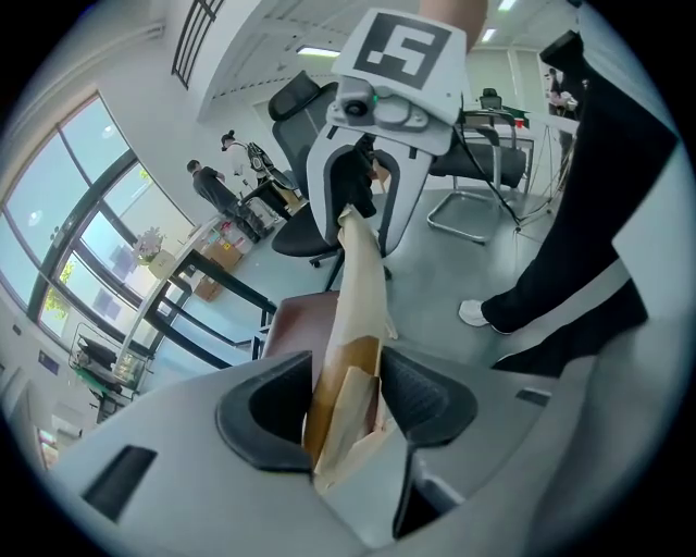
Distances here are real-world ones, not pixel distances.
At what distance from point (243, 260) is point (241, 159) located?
1.33m

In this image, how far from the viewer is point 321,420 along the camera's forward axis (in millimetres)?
69

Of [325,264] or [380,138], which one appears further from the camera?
[325,264]

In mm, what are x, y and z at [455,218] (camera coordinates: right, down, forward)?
(735, -376, 954)

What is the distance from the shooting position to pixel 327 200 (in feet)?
0.48

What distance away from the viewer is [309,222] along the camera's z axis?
82.6cm

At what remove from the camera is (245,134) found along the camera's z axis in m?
2.23

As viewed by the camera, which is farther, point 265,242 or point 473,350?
point 265,242

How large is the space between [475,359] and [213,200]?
9.369ft

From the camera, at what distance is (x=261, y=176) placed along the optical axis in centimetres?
182.4

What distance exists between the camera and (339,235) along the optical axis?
0.16 m

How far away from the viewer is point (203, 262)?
581mm

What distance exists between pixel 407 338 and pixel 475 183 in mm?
1453

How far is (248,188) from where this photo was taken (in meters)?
2.35

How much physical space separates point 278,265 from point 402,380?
5.290 ft

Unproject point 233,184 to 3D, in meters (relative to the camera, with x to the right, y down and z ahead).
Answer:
(-1.992, -1.585, 2.350)

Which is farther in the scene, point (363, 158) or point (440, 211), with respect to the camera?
point (440, 211)

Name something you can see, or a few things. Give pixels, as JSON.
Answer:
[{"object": "rail", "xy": [353, 316]}]
